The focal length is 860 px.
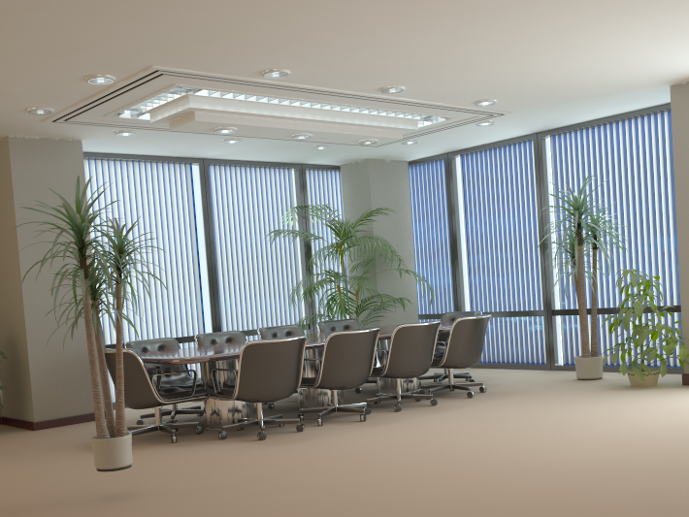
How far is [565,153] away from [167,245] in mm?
5144

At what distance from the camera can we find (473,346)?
8.96 metres

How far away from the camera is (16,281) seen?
29.2 feet

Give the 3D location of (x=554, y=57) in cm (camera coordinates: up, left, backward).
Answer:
(167, -176, -736)

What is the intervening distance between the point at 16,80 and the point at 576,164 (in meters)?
6.75

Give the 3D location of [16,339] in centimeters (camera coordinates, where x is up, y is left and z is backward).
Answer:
(-86, 348, -903)

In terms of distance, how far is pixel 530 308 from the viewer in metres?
11.4

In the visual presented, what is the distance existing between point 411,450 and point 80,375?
14.5ft

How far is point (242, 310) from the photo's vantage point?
11.5 m

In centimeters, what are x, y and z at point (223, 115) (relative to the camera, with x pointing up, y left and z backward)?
(132, 113, -813)

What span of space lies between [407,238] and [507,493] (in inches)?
313

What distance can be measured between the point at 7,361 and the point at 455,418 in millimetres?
4966

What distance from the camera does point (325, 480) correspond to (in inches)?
215

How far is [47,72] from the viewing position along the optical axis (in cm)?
667

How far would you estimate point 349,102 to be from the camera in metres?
8.50

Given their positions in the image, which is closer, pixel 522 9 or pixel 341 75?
pixel 522 9

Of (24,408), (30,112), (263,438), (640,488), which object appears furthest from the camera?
(24,408)

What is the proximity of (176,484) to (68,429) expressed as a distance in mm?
3485

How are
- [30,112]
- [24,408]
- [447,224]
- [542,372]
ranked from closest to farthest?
[30,112] → [24,408] → [542,372] → [447,224]

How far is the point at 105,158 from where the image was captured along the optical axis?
1028cm

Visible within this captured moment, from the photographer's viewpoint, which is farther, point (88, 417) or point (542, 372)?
point (542, 372)

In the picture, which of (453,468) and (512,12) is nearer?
(453,468)

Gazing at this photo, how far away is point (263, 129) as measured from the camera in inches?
338
